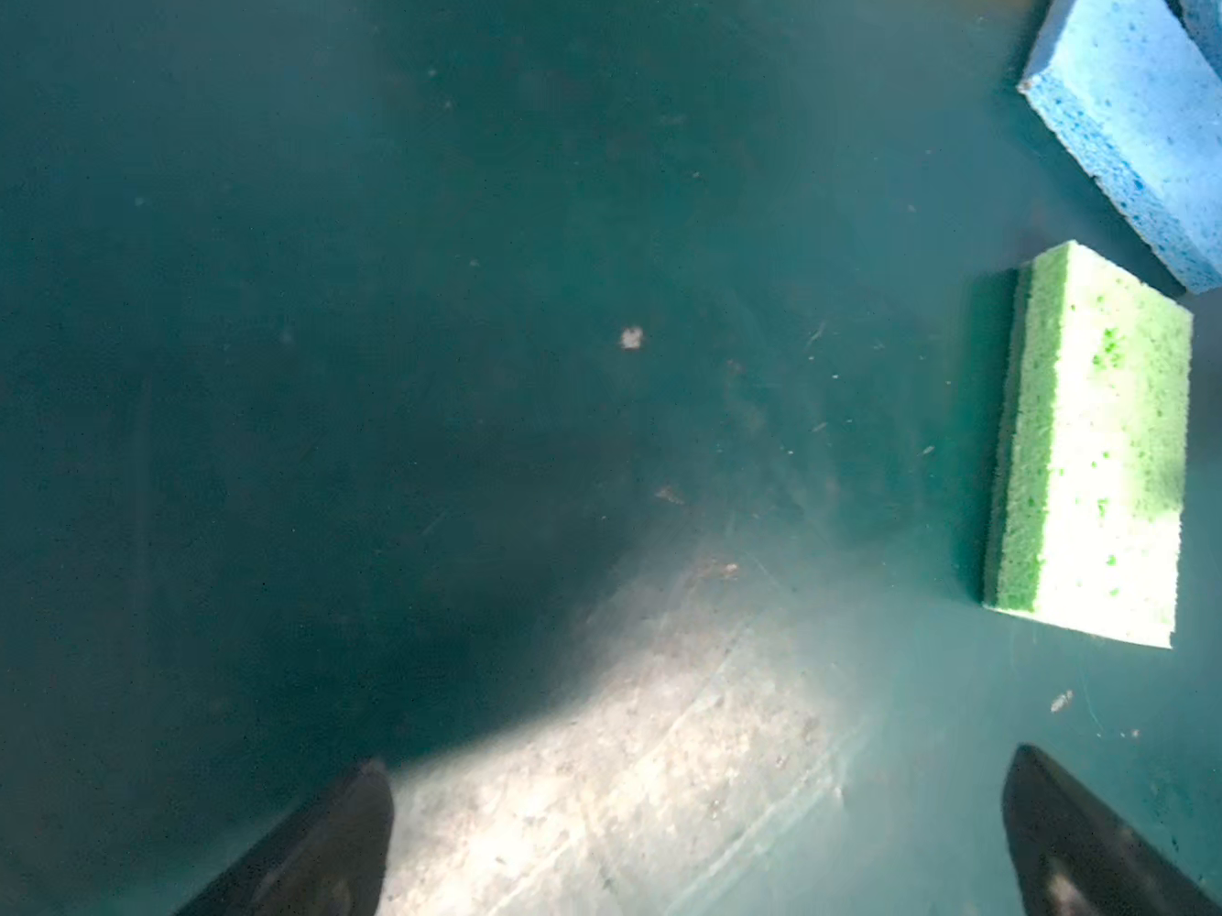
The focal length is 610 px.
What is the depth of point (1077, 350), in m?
0.196
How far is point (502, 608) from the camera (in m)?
0.139
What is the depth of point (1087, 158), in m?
0.231
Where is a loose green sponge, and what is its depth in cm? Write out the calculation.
Location: (1085, 454)
Edge pixels: (1072, 631), (1118, 267)
Size in the image = sqrt((1118 - 1072)^2 + (631 - 267)^2) = 367 px
Actual size: about 11.2 cm
Depth = focal length * actual size / size in the image = 610 * 11.2 / 367 = 18.6 cm
